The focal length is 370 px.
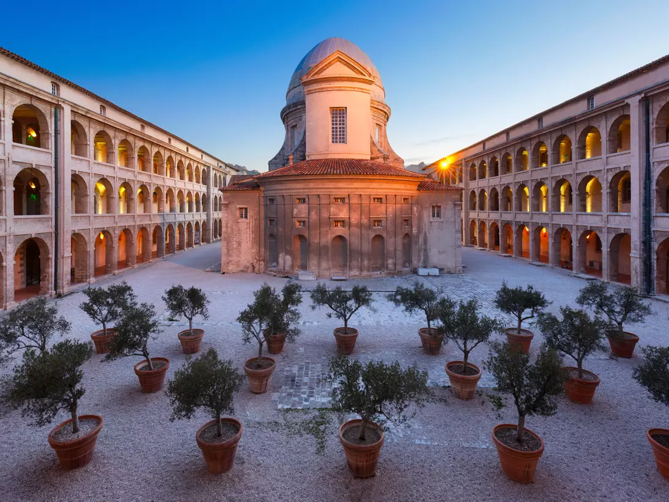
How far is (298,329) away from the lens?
12.9 meters

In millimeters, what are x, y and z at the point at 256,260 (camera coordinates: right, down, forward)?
(-6597, 758, 30934)

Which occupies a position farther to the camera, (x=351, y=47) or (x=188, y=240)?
(x=188, y=240)

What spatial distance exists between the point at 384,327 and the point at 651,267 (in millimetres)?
17826

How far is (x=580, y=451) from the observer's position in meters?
8.17

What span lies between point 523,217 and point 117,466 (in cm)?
3900

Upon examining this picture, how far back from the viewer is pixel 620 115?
24.3 m

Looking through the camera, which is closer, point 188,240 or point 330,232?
point 330,232

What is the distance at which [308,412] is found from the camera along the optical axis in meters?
9.79

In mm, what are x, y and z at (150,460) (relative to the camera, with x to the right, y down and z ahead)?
(-3916, 4438, 7772)

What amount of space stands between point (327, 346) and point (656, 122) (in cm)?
2324

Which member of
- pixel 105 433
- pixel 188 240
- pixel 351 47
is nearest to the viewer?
pixel 105 433

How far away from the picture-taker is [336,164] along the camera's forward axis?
29.3 m

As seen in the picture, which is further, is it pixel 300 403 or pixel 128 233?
pixel 128 233

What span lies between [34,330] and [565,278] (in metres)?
31.4

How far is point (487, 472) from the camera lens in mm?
7471

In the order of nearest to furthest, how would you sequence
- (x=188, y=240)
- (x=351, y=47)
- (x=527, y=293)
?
(x=527, y=293) < (x=351, y=47) < (x=188, y=240)

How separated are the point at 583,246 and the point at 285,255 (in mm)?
23670

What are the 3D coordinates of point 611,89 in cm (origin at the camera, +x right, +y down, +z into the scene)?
(1874, -1092, 2518)

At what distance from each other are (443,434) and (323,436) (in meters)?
2.84

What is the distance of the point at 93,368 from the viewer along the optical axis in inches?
490

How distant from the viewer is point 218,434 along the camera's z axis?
7639 mm

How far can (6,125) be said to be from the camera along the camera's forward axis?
1917cm
